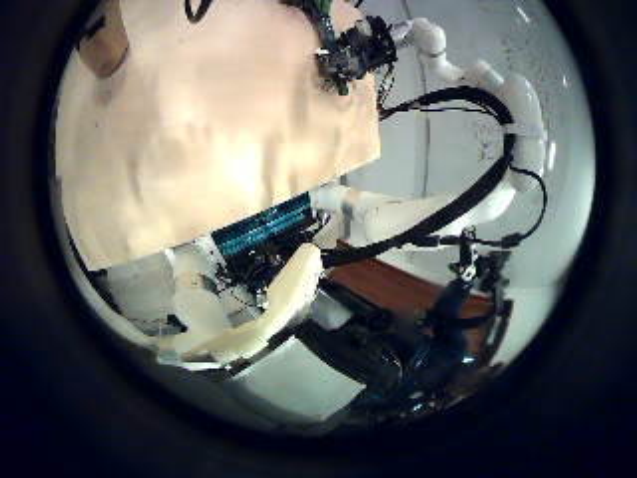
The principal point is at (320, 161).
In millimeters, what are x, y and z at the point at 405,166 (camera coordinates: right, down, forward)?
(666, 37, 1094)

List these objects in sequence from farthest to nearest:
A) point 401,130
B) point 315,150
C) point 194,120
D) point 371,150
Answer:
point 401,130
point 371,150
point 315,150
point 194,120

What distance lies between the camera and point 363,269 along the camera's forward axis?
1350mm

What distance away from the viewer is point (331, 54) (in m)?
0.39

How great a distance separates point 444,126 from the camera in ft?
2.61

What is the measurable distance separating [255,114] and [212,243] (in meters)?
0.34

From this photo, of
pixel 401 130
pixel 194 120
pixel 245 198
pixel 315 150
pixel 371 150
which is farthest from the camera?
pixel 401 130

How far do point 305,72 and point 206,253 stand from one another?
546 millimetres

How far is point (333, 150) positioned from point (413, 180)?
909 mm

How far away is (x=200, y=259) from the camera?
0.744ft

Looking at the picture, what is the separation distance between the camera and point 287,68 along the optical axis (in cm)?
35.5

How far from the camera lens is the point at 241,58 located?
0.896 ft

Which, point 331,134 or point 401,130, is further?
point 401,130

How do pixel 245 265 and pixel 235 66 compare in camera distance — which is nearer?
pixel 235 66

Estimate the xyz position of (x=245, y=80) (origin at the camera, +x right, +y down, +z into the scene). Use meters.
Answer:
(-0.168, -0.181, 0.290)

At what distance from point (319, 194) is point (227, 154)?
316 millimetres

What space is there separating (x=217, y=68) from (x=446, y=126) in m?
1.18

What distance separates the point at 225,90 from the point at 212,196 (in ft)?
0.73

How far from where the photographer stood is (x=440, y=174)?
89.3cm

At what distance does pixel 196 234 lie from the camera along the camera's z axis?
9.57 inches

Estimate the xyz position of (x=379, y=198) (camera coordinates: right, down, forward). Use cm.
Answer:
(14.6, 9.2, 35.7)

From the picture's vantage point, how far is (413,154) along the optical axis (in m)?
1.02

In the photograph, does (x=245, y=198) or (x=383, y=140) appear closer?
(x=245, y=198)
